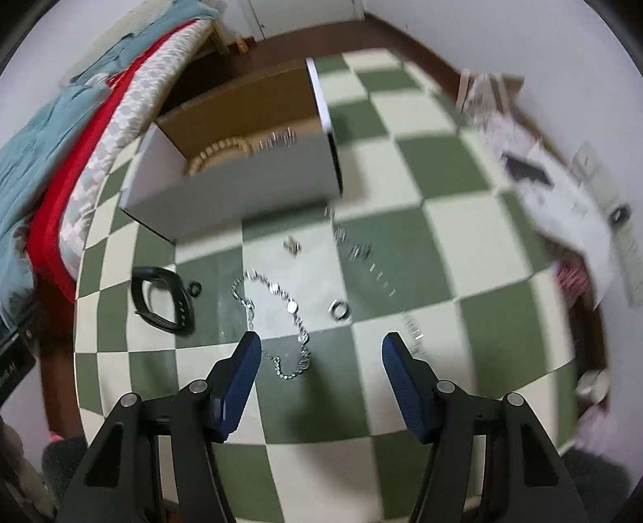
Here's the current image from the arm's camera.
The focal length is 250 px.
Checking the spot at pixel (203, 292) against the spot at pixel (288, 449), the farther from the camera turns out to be the spot at pixel (203, 292).
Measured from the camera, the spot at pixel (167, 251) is 0.223 m away.
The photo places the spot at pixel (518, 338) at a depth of 0.139 m.
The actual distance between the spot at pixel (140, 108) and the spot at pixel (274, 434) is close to 0.808 m.
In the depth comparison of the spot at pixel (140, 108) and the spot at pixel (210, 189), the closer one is the spot at pixel (210, 189).
